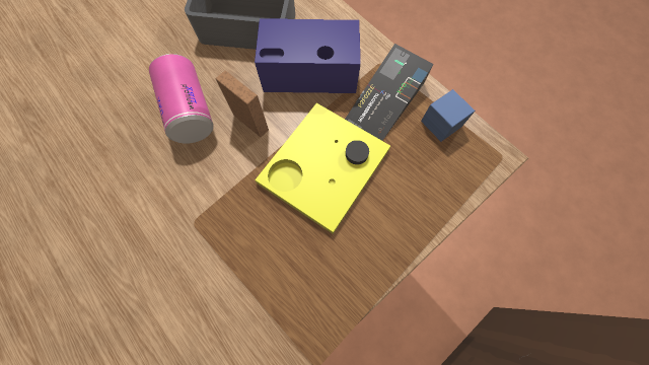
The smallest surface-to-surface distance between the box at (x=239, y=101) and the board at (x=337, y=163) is 4.0 centimeters.
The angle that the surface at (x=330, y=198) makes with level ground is 0°.
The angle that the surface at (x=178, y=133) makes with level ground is 90°.
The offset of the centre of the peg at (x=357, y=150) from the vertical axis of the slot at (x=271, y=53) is 18.5 centimeters.
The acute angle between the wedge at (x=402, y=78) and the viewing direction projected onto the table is 35°.
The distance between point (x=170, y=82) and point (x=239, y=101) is 11.3 centimeters.
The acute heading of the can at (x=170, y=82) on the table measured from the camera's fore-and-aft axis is 23°.
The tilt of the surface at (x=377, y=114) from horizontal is 18°.
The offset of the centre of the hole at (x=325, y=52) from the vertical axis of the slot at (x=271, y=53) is 7.8 centimeters.
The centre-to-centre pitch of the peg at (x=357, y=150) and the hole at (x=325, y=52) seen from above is 14.5 centimeters.
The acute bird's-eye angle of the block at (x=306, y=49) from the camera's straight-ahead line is 90°.
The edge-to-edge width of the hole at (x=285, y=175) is 5.0 centimeters.
